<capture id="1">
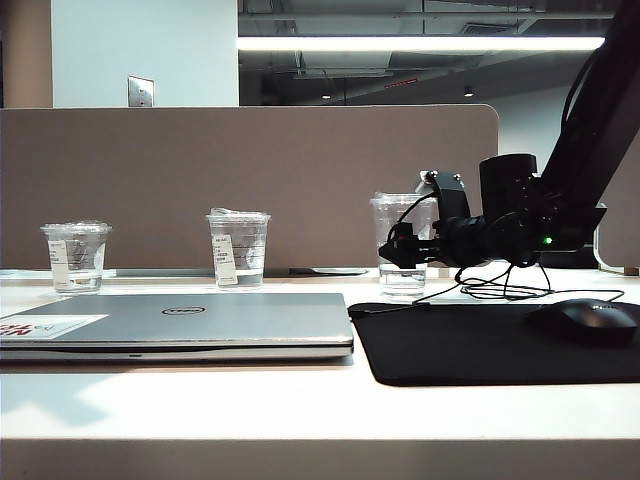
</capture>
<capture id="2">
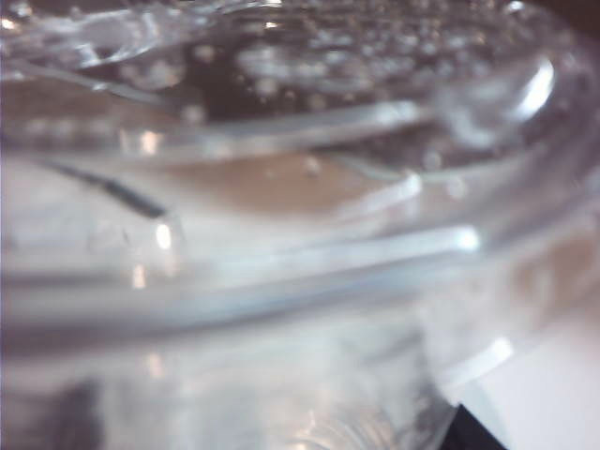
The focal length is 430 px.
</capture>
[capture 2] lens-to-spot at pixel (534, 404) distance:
17.1 centimeters
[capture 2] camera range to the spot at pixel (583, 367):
18.4 centimeters
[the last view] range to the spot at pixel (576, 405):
16.9 centimeters
